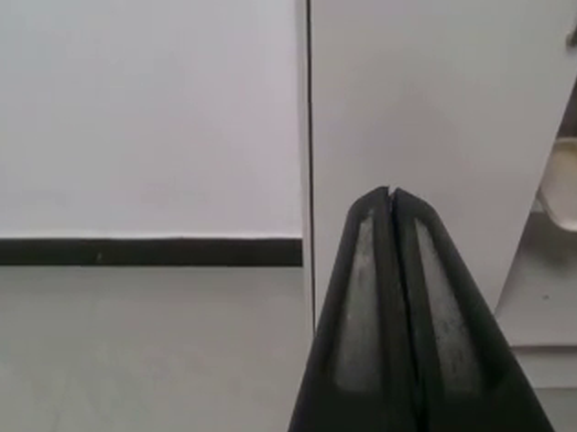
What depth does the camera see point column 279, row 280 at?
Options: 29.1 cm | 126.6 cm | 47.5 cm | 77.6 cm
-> 126.6 cm
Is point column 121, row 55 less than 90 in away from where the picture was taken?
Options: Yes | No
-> Yes
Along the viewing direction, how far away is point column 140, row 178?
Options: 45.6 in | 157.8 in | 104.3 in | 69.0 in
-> 45.6 in
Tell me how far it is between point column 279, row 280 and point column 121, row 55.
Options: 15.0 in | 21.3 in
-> 21.3 in
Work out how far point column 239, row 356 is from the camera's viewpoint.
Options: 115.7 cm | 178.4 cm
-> 115.7 cm
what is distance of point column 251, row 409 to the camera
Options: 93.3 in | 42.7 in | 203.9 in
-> 42.7 in
